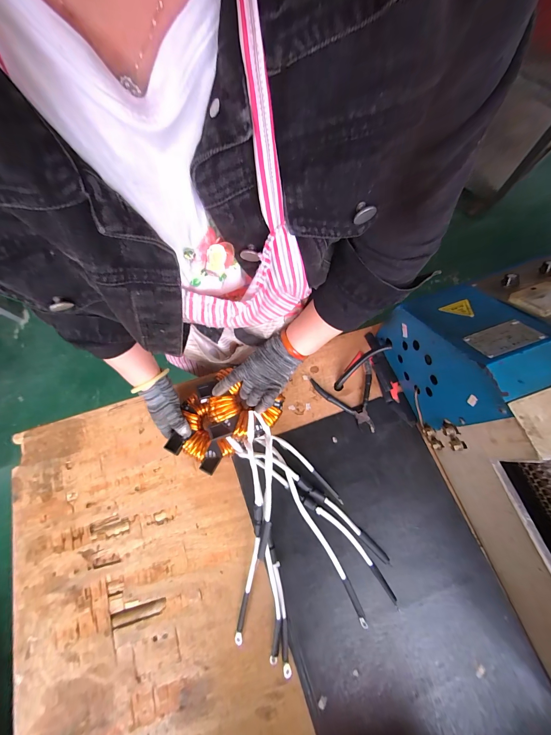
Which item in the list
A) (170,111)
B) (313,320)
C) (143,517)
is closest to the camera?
(170,111)

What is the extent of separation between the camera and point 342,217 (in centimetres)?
20.0

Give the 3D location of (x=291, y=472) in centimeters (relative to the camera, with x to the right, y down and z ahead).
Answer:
(3.0, 19.4, 51.0)

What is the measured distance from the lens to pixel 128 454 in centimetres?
55.8

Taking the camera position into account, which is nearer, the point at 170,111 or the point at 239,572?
the point at 170,111

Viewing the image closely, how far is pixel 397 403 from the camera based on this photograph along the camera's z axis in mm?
567

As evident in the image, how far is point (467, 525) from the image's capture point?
49.9 cm

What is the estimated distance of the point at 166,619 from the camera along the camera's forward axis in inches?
18.68

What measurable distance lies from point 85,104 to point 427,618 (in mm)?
734

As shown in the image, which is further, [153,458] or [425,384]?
[153,458]

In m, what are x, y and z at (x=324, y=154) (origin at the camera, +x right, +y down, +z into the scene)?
(0.031, -0.134, 0.174)

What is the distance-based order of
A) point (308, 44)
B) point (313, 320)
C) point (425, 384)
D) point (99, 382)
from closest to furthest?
1. point (308, 44)
2. point (313, 320)
3. point (425, 384)
4. point (99, 382)

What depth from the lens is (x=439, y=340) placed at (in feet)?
1.347

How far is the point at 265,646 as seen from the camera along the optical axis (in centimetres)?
45.9

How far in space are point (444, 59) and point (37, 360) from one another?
1822mm

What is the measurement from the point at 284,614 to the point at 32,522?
49.7cm

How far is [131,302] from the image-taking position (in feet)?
0.695

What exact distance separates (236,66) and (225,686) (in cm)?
73.2

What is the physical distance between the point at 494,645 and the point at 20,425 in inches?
70.48

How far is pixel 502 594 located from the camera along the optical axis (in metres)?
0.468

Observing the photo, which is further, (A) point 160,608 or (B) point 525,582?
(A) point 160,608

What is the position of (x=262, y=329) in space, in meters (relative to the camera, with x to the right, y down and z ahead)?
(-0.022, -0.062, 0.453)

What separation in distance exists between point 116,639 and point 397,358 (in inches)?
27.78
